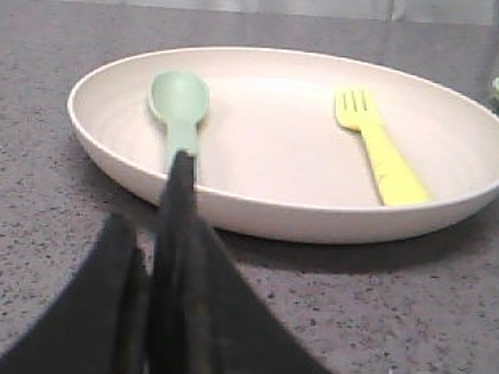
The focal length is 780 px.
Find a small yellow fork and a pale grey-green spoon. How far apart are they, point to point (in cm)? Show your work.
Small yellow fork: pixel (379, 154), depth ≈ 40.6 cm
Pale grey-green spoon: pixel (179, 111), depth ≈ 44.2 cm
Difference across the image ≈ 10.5 cm
Depth difference = 44.2 - 40.6 = 3.6 cm
Distance = sqrt(difference across the image^2 + depth difference^2) = sqrt(10.5^2 + 3.6^2) = 11.1 cm
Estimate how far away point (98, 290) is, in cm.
9.6
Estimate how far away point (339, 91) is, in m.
0.497
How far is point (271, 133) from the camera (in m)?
0.452
